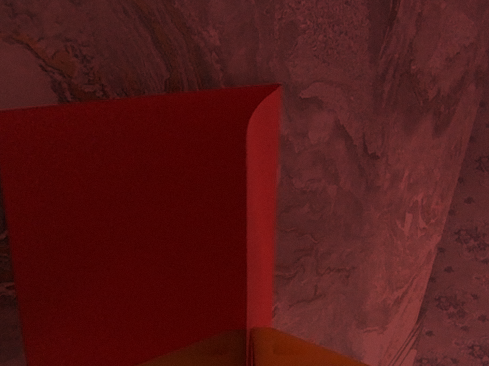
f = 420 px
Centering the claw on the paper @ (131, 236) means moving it twenty-four millimetres to the left and twenty-seven millimetres up.
